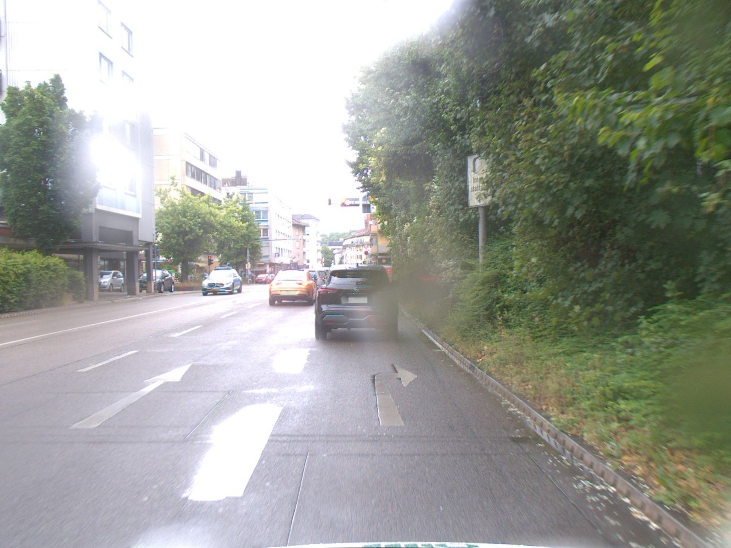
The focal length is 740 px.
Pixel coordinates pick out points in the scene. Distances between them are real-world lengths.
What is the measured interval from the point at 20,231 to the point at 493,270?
29.4 meters

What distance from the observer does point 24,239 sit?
35.5 metres

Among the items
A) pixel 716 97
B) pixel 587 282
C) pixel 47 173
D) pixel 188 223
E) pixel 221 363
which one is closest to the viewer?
pixel 716 97

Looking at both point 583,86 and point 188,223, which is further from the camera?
point 188,223

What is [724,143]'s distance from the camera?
4.02 meters

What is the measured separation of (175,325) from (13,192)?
18.5 meters

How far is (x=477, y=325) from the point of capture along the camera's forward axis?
1254 cm

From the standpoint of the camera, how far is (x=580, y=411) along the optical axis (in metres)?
6.74

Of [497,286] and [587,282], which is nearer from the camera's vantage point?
[587,282]

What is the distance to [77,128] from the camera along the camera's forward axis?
36520mm

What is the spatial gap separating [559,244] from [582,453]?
3279 millimetres

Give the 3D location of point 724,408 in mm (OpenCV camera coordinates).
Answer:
(2220, 792, 4512)

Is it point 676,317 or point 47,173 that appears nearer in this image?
point 676,317

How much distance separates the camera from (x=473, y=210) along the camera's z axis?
42.8ft

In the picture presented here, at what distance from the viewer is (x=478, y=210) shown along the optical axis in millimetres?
13033

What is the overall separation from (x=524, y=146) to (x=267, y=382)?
4764 mm

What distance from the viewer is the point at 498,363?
10.3 m

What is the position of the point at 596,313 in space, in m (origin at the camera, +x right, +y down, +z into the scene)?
(2.82, 0.47, 8.93)

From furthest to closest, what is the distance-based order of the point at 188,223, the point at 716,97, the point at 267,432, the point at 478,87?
the point at 188,223, the point at 478,87, the point at 267,432, the point at 716,97

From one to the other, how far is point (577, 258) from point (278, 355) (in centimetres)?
594

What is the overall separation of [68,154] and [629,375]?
3227 centimetres

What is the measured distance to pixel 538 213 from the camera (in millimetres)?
7984

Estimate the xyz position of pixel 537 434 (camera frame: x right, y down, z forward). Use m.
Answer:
(1.91, 1.70, 8.13)
